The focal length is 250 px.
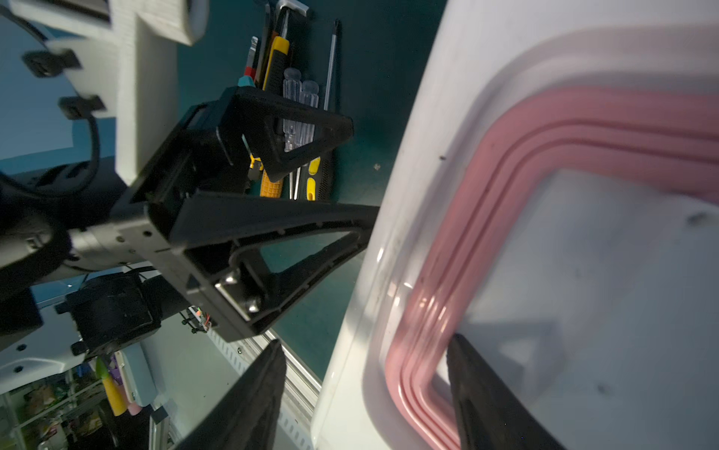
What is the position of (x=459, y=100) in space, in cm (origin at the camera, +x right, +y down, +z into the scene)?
(2.9, -3.1, 7.4)

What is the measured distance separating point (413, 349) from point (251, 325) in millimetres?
69

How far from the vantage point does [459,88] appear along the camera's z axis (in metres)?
0.073

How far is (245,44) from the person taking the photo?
27.1 cm

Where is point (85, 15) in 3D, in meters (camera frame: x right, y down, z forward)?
(-0.090, -0.061, 0.082)

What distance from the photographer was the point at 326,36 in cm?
22.2

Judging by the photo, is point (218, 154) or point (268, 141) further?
point (268, 141)

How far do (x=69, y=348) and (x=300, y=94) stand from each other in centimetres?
33.6

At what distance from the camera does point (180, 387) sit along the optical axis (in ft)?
1.819

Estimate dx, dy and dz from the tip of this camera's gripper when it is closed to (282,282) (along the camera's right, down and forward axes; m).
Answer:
(-0.034, -0.022, 0.018)

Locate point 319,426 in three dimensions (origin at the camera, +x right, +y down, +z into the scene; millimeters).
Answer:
(-21, 104, 132)

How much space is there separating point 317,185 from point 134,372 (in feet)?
2.568

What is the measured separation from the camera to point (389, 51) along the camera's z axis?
19.7 centimetres

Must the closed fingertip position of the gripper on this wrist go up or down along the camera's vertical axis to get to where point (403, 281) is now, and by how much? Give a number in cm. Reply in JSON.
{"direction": "up", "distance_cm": 2.5}

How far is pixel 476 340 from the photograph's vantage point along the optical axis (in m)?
0.094

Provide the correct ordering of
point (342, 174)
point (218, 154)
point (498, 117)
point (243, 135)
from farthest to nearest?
1. point (342, 174)
2. point (243, 135)
3. point (218, 154)
4. point (498, 117)

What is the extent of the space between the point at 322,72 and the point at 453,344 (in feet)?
0.748

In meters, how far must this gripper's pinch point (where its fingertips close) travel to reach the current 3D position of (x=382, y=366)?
0.024

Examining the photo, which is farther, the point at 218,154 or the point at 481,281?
the point at 218,154

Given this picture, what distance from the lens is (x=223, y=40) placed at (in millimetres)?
287

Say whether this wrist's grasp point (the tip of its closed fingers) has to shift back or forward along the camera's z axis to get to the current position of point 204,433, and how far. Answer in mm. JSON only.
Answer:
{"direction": "back", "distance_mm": 37}

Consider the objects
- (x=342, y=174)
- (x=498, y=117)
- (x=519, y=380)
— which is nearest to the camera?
(x=498, y=117)

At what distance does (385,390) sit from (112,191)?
0.468 feet

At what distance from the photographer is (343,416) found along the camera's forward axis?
0.398 feet

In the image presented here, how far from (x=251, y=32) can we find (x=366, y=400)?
32.2cm

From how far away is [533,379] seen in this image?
89 mm
